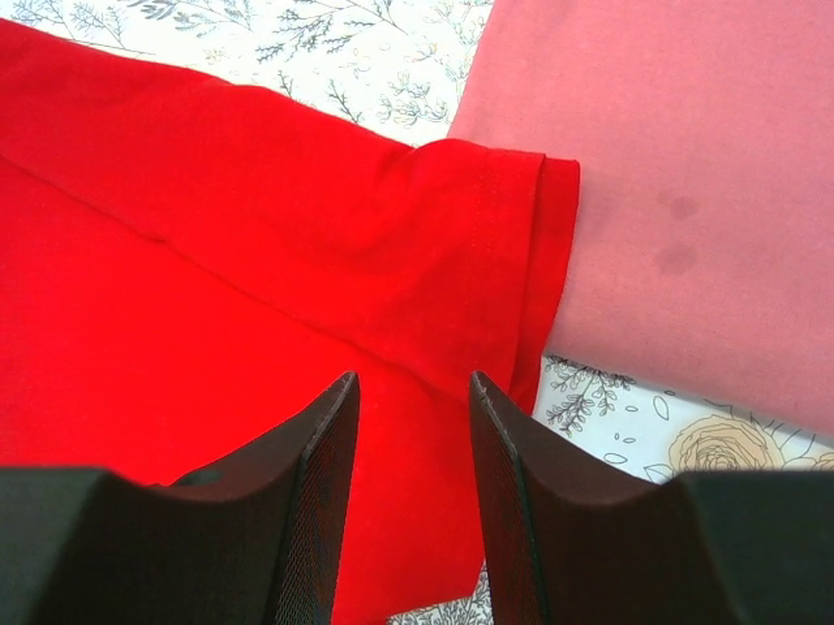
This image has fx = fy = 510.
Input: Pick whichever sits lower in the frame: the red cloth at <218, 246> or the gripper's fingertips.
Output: the gripper's fingertips
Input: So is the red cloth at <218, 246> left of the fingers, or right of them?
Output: left
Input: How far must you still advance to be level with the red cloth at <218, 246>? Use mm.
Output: 117
